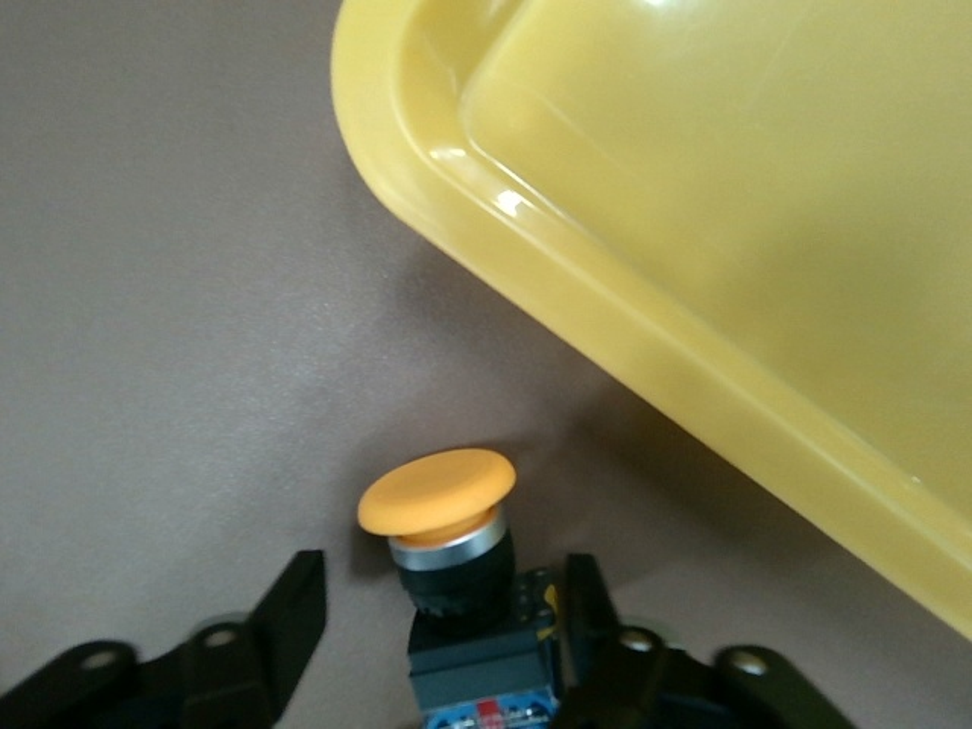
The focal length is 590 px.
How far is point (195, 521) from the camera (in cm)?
17.0
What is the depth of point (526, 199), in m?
0.148
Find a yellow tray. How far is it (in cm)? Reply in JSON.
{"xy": [720, 190], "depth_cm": 14.8}
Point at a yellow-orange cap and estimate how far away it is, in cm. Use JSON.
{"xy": [447, 489], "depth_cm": 14.0}
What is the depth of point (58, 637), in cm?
17.8
